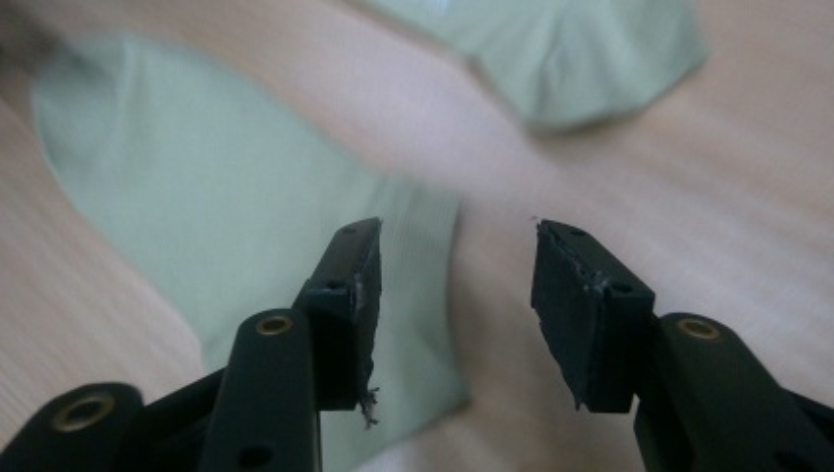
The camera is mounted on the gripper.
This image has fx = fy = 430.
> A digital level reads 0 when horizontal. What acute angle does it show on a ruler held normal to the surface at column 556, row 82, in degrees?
90
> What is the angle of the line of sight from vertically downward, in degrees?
16
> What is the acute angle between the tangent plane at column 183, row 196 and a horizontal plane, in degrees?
3
